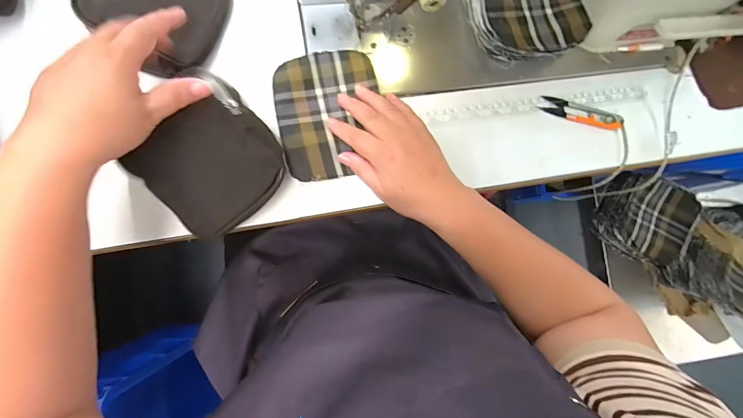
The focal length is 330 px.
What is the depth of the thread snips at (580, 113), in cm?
39.3
